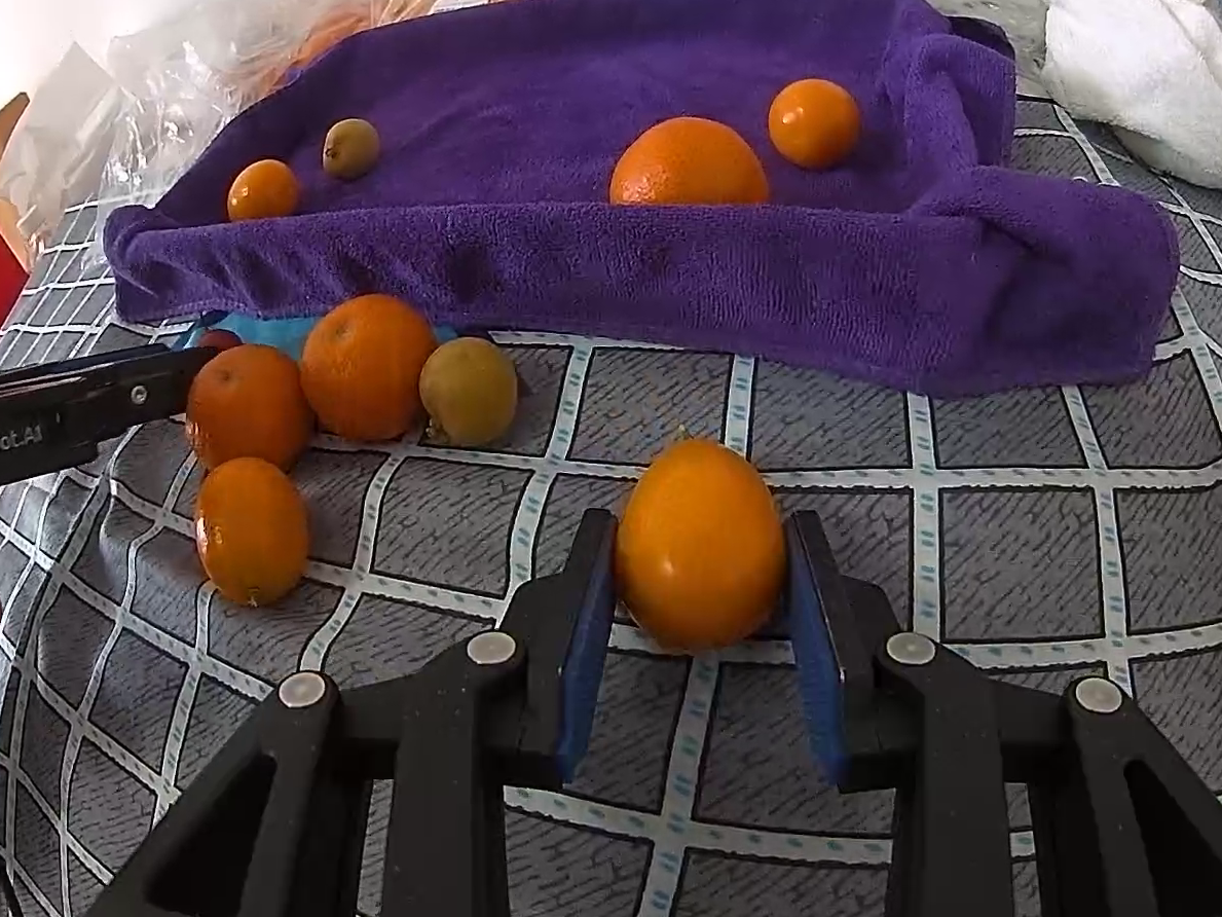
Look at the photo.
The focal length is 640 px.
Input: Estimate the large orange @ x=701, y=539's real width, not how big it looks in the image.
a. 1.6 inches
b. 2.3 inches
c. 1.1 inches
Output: c
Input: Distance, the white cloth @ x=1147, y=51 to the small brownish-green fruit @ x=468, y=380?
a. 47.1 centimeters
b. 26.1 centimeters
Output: b
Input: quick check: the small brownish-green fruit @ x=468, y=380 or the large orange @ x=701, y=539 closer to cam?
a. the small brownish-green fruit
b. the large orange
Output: b
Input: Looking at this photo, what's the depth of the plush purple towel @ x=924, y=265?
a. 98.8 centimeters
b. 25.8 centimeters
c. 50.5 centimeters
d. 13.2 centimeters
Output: d
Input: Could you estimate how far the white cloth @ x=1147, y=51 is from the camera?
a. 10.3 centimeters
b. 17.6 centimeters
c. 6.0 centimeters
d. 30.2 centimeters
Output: b
